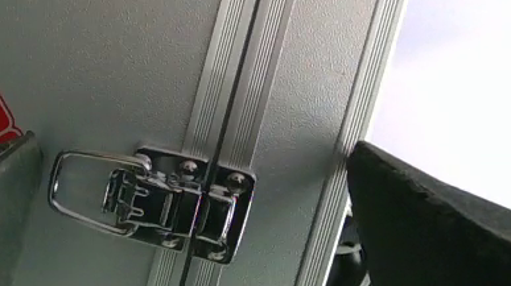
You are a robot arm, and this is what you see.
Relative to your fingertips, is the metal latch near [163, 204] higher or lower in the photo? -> lower
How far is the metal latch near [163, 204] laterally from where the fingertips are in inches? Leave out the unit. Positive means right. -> -0.3
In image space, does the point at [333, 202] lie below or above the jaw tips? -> below
